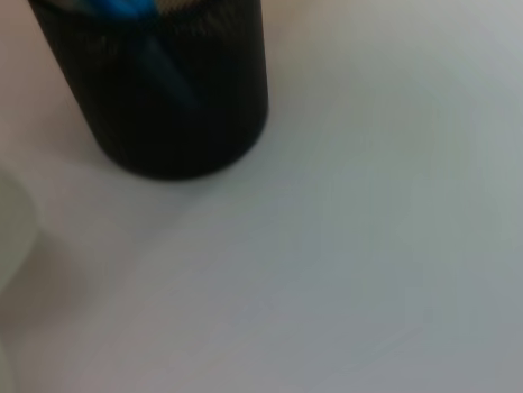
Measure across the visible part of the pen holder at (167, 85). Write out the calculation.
Actual size ≈ 7.5 cm
Edge pixels: (46, 39), (261, 28)
Size in pixels = sqrt((261 - 46)^2 + (39 - 28)^2) = 215 px
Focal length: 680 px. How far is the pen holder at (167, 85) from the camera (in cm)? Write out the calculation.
Distance = focal length * actual size / size in pixels = 680 * 7.5 / 215 = 23.7 cm
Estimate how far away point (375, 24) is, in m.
0.348
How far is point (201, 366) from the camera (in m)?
0.256
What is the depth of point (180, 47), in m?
0.221
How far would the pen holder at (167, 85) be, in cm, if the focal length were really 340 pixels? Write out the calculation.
Distance = focal length * actual size / size in pixels = 340 * 7.5 / 215 = 11.9 cm
